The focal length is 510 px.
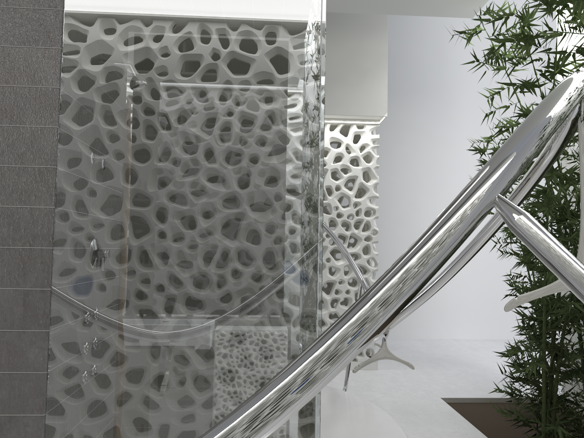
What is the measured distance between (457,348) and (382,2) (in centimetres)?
529

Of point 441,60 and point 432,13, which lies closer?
point 432,13

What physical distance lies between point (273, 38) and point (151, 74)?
1.42ft

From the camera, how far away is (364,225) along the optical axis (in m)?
6.79

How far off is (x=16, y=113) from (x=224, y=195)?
0.74 meters

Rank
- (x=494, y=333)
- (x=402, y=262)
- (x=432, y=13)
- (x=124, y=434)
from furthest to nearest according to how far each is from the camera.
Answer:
(x=494, y=333) > (x=432, y=13) > (x=124, y=434) > (x=402, y=262)

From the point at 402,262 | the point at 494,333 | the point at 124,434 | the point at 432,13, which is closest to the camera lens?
the point at 402,262

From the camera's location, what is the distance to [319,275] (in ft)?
5.56

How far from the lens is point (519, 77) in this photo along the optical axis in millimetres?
9031

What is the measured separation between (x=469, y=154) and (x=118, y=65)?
8.12 meters

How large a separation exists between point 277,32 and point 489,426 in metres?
4.11

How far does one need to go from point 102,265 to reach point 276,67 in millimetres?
882

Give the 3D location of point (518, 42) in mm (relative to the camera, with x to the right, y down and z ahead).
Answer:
(1455, -1132, 3245)

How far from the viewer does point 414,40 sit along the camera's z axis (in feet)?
29.4

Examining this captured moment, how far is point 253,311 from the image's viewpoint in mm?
1675

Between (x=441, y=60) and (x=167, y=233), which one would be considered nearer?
(x=167, y=233)

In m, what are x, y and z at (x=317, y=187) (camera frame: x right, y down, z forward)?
(0.09, -0.11, 1.71)

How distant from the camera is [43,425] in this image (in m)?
1.62

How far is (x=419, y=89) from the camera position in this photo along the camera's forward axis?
8.92m

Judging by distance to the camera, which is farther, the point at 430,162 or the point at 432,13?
the point at 430,162

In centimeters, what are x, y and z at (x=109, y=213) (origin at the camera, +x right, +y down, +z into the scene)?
(-60, -2, 167)

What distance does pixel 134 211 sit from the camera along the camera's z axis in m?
1.67

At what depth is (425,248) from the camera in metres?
0.79
